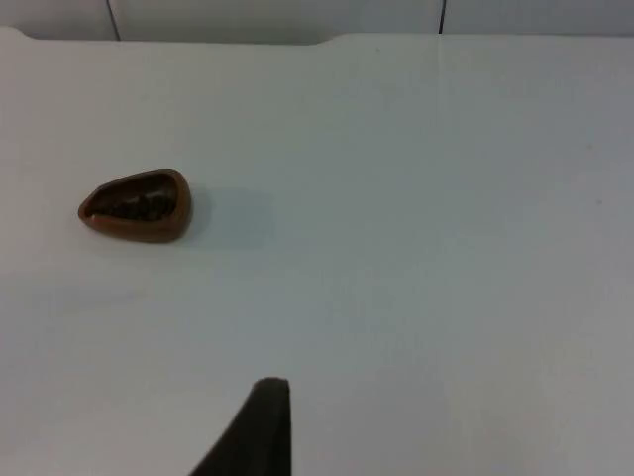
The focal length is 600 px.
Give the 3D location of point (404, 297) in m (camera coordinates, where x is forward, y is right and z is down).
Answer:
(0.471, 0.069, 0.033)

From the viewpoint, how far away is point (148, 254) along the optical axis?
0.508 metres

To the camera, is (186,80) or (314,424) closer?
(314,424)

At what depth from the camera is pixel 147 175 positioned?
1.708ft

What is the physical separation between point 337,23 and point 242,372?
466mm

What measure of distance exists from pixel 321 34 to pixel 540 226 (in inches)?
14.72

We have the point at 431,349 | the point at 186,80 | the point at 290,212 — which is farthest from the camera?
the point at 186,80

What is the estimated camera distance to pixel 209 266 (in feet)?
1.633

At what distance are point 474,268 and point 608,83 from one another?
305mm

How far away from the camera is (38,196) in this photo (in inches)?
21.91

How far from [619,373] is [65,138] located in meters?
0.536

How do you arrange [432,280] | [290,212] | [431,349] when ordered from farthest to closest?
[290,212]
[432,280]
[431,349]

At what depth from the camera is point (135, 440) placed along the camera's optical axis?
40.3cm

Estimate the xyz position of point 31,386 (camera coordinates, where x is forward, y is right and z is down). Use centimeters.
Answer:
(43.2, -20.1, 9.3)

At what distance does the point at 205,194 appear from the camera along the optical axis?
0.552 meters

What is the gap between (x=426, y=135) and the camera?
1.958 ft

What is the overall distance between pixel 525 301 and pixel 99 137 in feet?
1.418

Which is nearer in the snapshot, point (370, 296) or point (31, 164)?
point (370, 296)

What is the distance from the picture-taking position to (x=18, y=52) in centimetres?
71.6

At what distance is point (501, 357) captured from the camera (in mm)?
434

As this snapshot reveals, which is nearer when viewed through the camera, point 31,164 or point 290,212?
point 290,212

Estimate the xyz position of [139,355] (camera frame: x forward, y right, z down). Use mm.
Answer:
(445, -130, 74)

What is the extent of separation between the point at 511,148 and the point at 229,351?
333 millimetres
